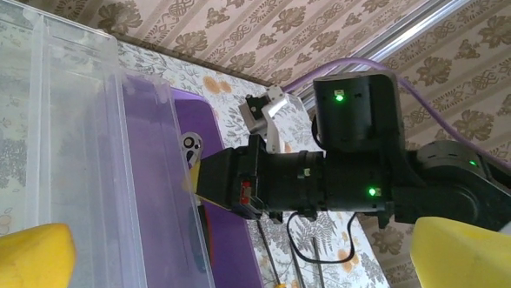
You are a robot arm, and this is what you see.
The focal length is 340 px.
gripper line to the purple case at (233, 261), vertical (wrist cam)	23 cm down
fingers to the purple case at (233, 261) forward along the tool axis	19 cm
